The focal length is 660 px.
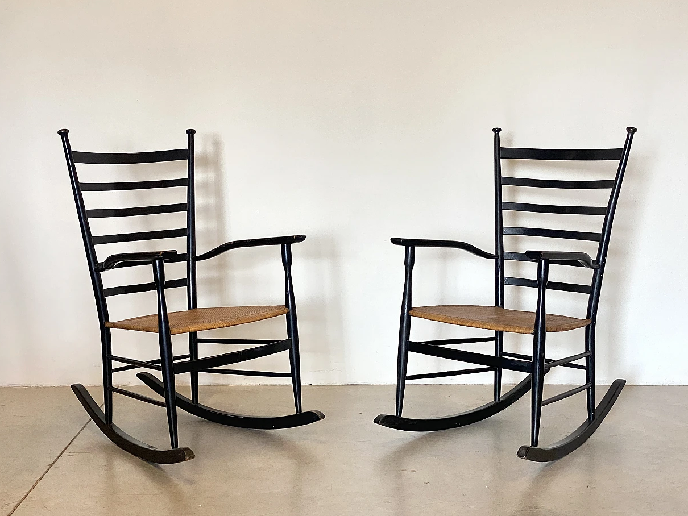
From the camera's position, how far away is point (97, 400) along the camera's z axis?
9.26ft

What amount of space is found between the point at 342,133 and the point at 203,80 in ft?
2.15

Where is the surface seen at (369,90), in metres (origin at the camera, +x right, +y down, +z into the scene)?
(0.11, -0.74, 2.90)

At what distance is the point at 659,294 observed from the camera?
115 inches

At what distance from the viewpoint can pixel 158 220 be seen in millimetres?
3005

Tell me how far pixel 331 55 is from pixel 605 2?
119 centimetres

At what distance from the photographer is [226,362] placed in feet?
7.10

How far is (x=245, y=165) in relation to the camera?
2961 millimetres

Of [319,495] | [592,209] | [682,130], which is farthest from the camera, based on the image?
[682,130]

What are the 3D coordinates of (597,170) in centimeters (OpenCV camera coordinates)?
(110, -38, 286)

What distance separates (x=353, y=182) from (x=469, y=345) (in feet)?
2.98

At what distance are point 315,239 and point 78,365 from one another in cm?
125

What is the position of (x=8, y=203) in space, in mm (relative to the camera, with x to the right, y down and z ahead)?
(-1524, -247, 3021)

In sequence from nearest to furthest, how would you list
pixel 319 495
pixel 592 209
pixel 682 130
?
pixel 319 495
pixel 592 209
pixel 682 130

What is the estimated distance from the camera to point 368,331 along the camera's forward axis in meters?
3.00

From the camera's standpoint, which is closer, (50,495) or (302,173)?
(50,495)

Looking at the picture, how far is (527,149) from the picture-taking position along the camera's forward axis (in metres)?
2.48

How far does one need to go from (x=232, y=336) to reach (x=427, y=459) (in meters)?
1.22

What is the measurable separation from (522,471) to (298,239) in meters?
1.06

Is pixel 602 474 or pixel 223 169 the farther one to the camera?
pixel 223 169

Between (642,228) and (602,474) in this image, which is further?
(642,228)

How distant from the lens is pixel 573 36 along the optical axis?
284 centimetres

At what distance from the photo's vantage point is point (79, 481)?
6.59 ft
